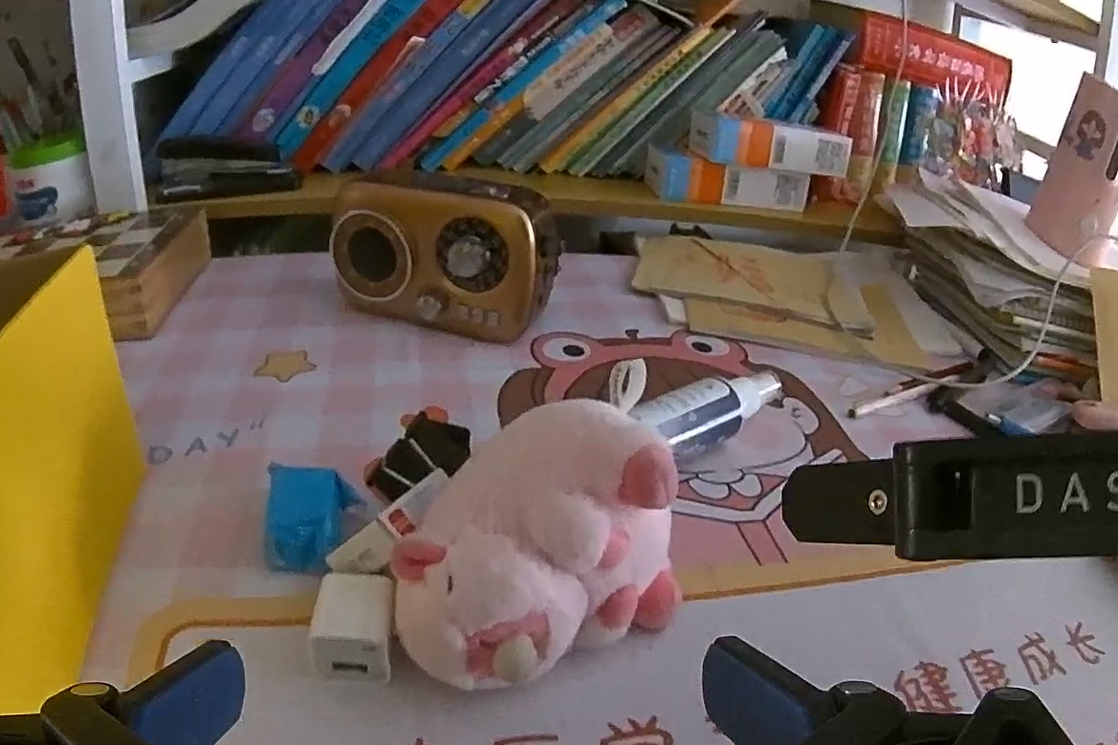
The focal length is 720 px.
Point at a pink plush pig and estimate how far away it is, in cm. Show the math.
Location: (557, 509)
Endpoints: (397, 595), (675, 488)
Size in the image = √((675 − 397)² + (595 − 488)²) = 298 px
True size ≈ 9.2 cm
Depth = focal length × true size ÷ size in the image = 720 × 9.2 ÷ 298 = 22.2 cm
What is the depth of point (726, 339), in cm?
44.5
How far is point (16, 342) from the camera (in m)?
0.193
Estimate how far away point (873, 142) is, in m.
0.575
